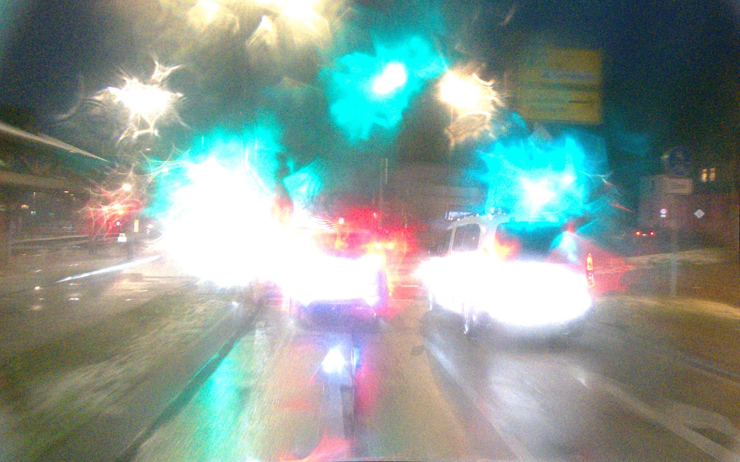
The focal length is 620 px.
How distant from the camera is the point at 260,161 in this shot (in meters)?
33.0

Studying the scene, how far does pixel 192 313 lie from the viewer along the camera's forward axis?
1056 centimetres

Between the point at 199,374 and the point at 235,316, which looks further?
the point at 235,316

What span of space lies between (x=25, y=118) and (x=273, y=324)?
25.7m

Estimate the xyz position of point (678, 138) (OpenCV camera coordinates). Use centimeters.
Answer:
(628, -176, 1293)

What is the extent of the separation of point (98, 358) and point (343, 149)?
48849mm

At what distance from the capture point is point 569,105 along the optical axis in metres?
16.8

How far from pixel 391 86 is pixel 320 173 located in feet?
128

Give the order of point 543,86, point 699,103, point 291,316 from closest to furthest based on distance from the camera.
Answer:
point 291,316, point 699,103, point 543,86

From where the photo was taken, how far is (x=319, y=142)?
204ft

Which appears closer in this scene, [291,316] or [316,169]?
[291,316]

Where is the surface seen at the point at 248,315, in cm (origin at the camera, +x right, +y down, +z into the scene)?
(-229, 152, 1117)

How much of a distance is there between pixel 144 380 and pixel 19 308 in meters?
8.47

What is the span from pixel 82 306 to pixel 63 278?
686cm

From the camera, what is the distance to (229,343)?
852 centimetres

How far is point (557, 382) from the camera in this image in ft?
27.4

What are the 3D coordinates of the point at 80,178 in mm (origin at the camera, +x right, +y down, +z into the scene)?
(-15463, -2434, 32588)

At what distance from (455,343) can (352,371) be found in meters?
2.30

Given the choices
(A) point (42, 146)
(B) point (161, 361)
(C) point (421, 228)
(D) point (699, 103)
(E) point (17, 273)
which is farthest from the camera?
(C) point (421, 228)

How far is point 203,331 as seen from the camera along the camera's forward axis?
860 centimetres

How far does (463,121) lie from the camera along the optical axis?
17.2 metres

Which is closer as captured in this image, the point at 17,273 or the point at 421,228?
the point at 17,273

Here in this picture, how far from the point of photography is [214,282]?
59.6 ft
